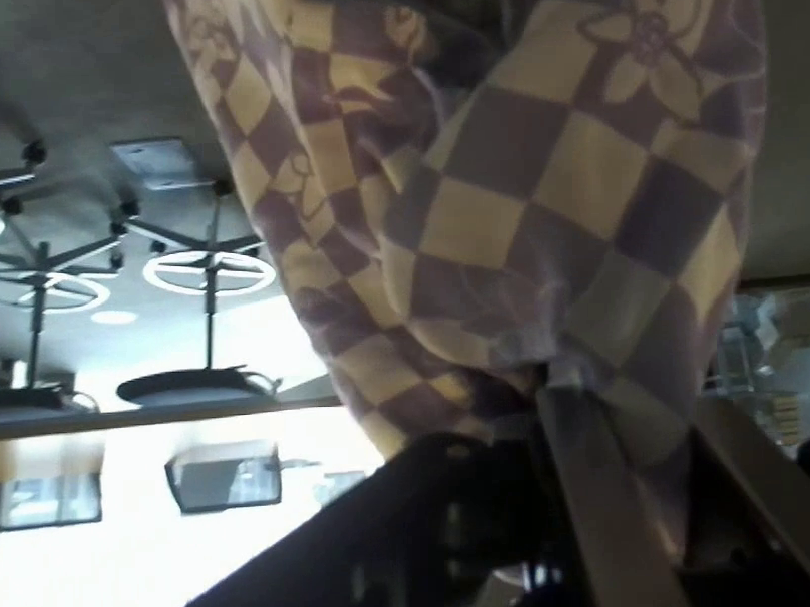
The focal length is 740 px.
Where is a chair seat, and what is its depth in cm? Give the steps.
Position in the image: (199, 384)
Endpoints: (116, 390), (255, 382)
Span in pixels = sqrt((255 - 116)^2 + (390 - 382)^2) = 139 px
Physical span: about 50.5 cm
Distance from the camera = focal length * physical span / span in pixels = 740 * 50.5 / 139 = 268.8 cm
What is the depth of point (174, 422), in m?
2.268
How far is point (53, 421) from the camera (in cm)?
228.0
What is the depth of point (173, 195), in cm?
301.0
